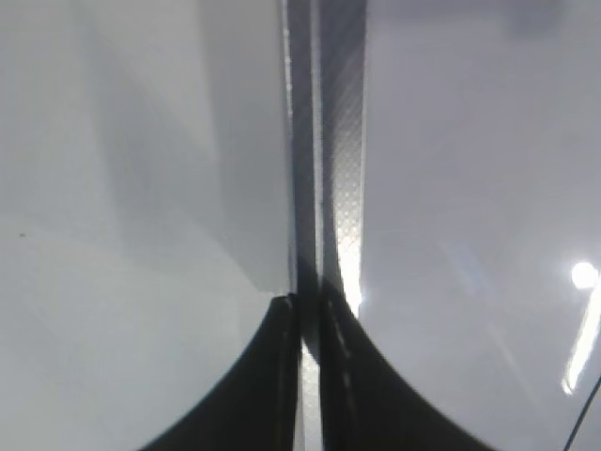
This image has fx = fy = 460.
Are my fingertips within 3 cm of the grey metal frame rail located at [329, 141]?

no

